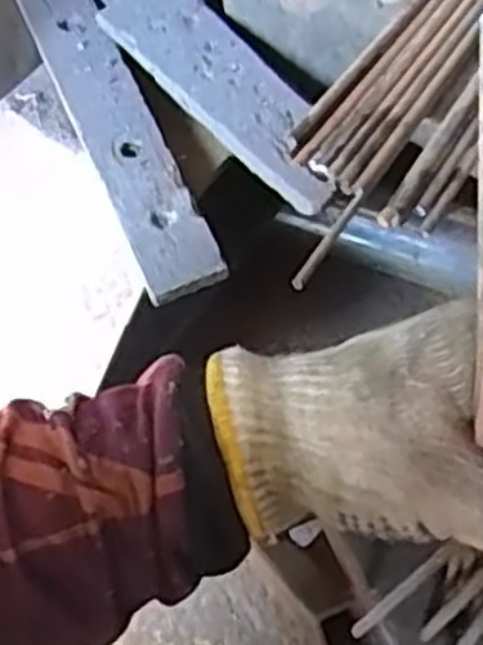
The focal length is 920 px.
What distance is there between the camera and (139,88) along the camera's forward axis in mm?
602

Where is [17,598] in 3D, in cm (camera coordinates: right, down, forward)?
(-7.2, 8.7, 31.5)

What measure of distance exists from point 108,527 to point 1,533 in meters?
0.034

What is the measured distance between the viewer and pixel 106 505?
0.317m

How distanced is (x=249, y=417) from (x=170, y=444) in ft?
0.091

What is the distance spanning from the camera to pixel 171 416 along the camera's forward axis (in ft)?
1.055

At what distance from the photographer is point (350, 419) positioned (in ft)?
1.009

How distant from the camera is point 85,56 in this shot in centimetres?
61.2

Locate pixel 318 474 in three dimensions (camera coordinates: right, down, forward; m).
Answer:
(0.026, 0.049, 0.312)

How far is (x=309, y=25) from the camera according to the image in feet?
1.818

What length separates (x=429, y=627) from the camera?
421 millimetres

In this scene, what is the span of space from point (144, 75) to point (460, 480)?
399mm

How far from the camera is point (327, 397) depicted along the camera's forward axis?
31.5cm

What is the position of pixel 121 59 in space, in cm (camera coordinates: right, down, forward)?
(-8.1, -17.7, 60.7)

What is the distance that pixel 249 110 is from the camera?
0.567 m

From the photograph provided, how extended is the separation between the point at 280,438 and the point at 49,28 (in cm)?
41.2

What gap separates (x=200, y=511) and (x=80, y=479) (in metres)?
0.042
